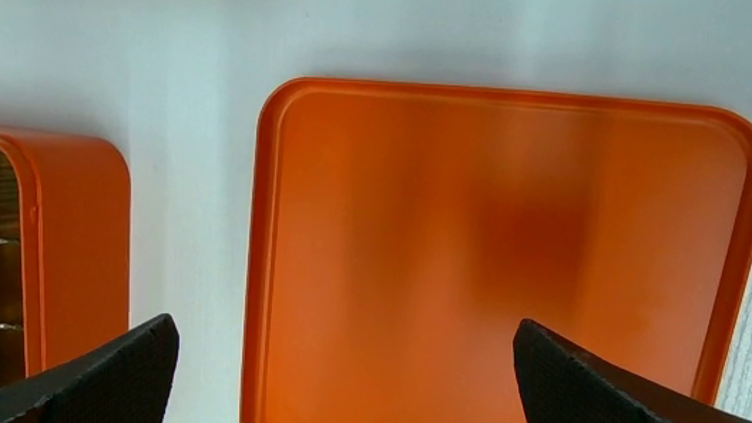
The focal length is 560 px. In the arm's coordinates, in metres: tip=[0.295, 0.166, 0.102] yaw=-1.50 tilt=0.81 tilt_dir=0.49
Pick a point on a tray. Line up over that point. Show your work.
Tray: at (429, 217)
Spot straight below the gripper: (430, 281)
Error right in the image ≈ -0.001 m
Error up in the image ≈ 0.026 m
Image right, in the arm's axes = (cos(yaw), sin(yaw)) = (cos(-1.50), sin(-1.50)) = (0.071, -0.997)
Image up, in the arm's axes = (-sin(yaw), cos(yaw)) = (0.997, 0.071)
Move = error right × image right + error up × image up = -0.001 × (0.071, -0.997) + 0.026 × (0.997, 0.071) = (0.026, 0.003) m
Target = tip + move = (0.295, 0.166) + (0.026, 0.003) = (0.321, 0.169) m
Length of the move = √(0.026² + 0.003²) = 0.026 m
Lined up before the move (within 0.02 m)? 0.026 ≥ 0.02, so no
